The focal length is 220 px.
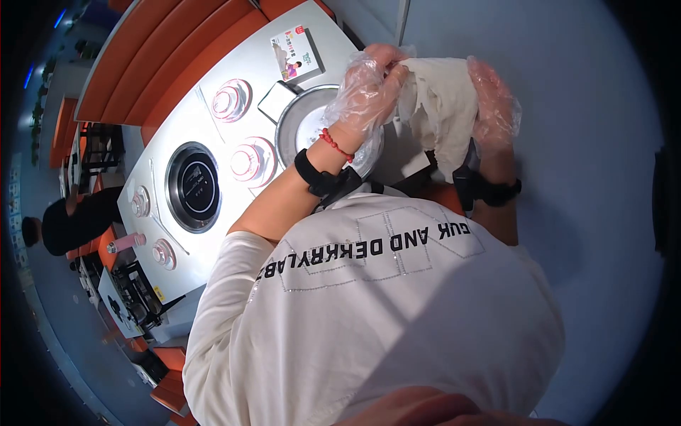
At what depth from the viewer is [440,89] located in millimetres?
221

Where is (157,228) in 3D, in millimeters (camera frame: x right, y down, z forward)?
(-908, 132, 815)

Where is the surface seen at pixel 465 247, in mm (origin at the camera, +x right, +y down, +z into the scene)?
(114, 40, 169)

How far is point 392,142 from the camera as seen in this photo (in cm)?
61.0

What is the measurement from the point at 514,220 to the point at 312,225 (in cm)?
30.9

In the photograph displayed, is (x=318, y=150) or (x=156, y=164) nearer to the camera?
(x=318, y=150)

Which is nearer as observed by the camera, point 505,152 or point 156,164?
point 505,152

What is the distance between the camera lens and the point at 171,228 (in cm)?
80.0

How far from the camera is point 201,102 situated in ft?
2.215

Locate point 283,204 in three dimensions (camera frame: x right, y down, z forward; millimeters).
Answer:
(-71, 3, 278)

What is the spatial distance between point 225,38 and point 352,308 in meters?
1.587

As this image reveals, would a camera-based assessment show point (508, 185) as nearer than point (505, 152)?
No

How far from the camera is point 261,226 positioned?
0.278 m

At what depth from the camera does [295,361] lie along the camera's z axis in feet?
0.390

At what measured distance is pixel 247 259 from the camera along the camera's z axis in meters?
0.238

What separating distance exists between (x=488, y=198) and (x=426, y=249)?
182mm

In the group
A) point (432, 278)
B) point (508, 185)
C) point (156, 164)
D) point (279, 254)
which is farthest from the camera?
point (156, 164)

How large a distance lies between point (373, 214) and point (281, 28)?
0.781 m

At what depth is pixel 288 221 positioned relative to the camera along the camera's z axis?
0.283m

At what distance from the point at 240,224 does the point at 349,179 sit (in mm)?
170

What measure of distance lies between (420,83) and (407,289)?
234mm

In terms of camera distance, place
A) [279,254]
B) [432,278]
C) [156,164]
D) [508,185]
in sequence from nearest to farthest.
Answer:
[432,278] → [279,254] → [508,185] → [156,164]

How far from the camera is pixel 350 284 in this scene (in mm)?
165
